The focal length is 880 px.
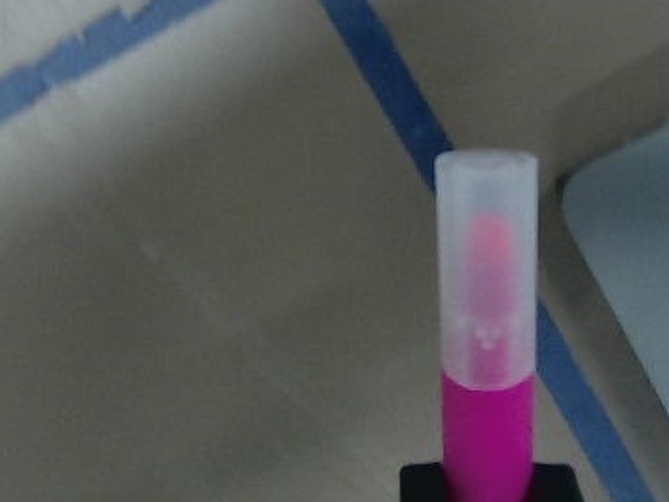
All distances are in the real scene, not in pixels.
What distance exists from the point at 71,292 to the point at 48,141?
0.128 ft

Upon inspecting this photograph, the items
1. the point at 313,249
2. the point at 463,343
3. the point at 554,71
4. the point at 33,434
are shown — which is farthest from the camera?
the point at 33,434

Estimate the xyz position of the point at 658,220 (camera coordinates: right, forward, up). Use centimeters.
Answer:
(7.5, 19.7, 0.7)

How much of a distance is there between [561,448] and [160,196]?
0.393 feet

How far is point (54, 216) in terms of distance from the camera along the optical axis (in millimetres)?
227

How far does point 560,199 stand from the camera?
0.206 metres

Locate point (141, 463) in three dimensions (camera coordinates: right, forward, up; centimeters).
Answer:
(-5.1, 24.3, -5.6)

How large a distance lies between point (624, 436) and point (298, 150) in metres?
0.110

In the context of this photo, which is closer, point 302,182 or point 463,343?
point 463,343

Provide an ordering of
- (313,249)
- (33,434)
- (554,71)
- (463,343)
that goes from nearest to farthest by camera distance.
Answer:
(463,343) → (554,71) → (313,249) → (33,434)

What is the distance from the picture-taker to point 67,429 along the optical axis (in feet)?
0.799

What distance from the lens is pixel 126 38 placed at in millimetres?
212

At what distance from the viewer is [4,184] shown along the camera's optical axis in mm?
227

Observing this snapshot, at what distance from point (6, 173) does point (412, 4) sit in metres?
0.109

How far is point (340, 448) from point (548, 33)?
118 mm

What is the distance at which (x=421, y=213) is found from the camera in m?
0.212

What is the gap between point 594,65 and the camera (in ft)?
0.644

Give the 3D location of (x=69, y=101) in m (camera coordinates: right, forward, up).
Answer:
(-0.064, 0.218, 0.036)

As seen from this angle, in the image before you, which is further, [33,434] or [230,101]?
[33,434]

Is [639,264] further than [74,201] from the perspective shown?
No

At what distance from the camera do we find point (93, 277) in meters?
0.230

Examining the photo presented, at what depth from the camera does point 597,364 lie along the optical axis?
0.710 ft
